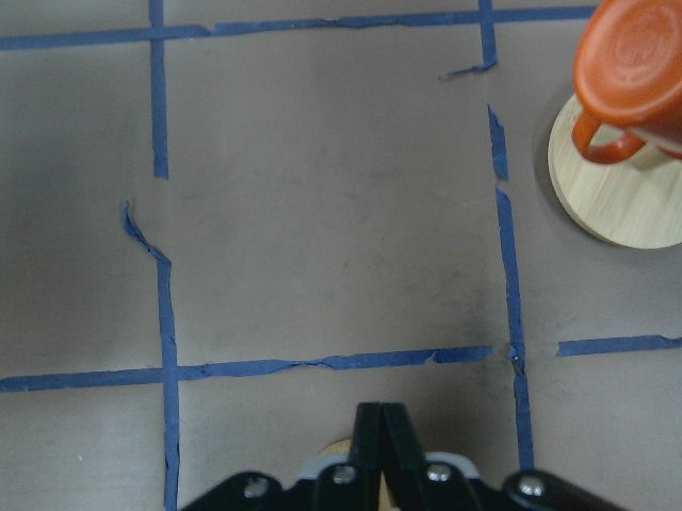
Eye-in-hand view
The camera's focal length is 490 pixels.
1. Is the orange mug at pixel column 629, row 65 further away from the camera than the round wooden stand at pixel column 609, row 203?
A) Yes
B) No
B
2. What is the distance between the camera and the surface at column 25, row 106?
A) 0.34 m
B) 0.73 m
A
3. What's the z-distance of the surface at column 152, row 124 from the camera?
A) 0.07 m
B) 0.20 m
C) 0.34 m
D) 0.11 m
C
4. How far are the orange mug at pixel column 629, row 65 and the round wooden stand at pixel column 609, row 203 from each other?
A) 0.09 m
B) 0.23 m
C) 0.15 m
C
